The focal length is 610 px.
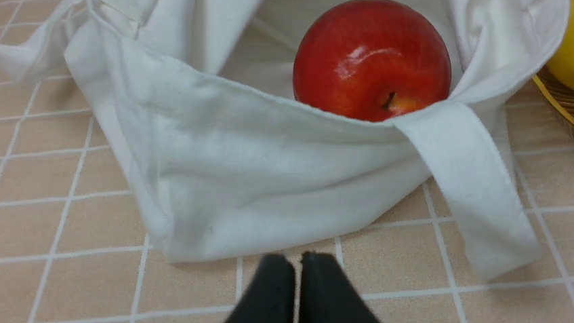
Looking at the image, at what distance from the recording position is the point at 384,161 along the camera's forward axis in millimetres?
243

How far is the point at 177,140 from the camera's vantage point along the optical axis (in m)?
0.228

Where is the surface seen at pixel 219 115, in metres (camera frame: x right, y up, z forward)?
(-0.024, 0.016, 0.219)

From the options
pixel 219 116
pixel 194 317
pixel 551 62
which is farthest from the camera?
pixel 551 62

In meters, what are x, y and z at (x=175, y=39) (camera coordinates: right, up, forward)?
(-0.050, 0.055, 0.275)

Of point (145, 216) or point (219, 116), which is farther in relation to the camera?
point (145, 216)

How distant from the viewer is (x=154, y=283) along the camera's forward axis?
27.9cm

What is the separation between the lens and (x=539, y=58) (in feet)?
0.800

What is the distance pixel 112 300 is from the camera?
276 millimetres

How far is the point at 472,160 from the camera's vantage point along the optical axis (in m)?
0.205

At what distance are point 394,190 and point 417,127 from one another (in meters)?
0.064

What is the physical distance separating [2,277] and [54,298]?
0.032 meters

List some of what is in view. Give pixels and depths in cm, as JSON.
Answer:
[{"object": "bag", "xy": [228, 159], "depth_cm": 23.2}, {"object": "apple", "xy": [371, 59], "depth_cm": 27.9}]

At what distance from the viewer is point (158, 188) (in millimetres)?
248

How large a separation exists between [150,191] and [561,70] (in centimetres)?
21.9

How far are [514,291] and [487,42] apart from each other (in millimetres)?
118

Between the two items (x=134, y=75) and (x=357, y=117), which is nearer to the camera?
(x=134, y=75)

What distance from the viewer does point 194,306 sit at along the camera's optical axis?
0.883 feet
